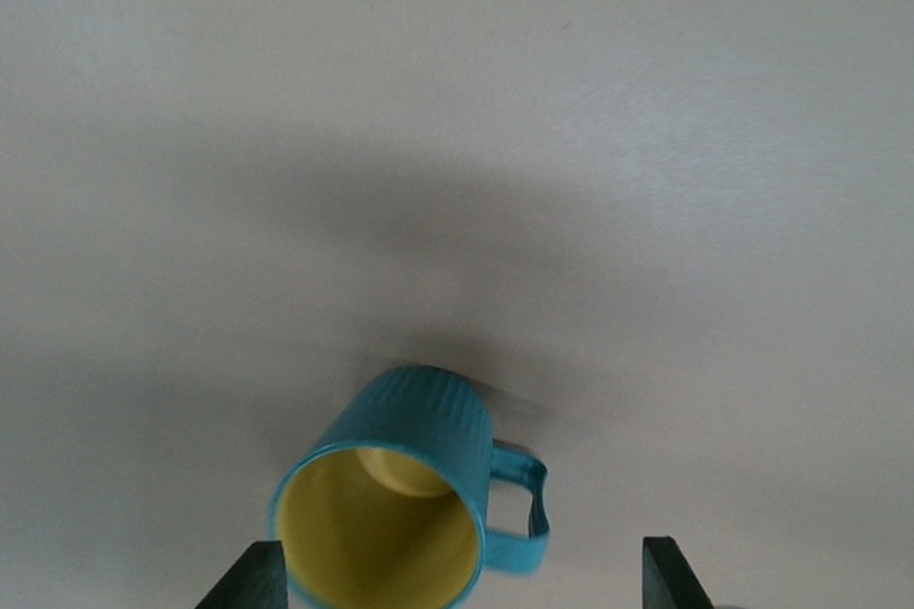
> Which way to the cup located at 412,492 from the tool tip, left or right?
left
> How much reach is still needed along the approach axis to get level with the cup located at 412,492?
roughly 156 mm
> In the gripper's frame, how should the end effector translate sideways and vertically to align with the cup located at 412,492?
left: 37 mm, down: 45 mm
